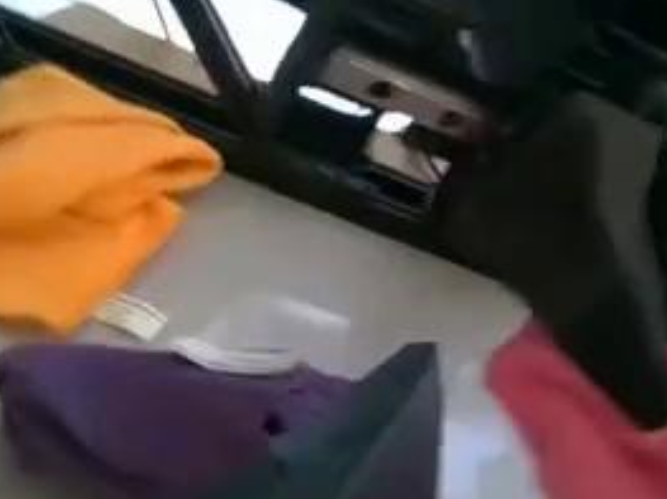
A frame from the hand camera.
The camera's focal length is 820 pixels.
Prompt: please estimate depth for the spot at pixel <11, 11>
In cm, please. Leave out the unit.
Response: 58.4

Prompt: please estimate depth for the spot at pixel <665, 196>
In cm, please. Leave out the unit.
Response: 19.9

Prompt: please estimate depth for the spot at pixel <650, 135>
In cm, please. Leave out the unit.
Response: 19.7

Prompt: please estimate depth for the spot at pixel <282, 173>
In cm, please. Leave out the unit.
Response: 56.8

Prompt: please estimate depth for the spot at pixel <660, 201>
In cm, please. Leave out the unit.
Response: 19.9

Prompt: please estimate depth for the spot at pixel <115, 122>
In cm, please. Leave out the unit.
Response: 49.4

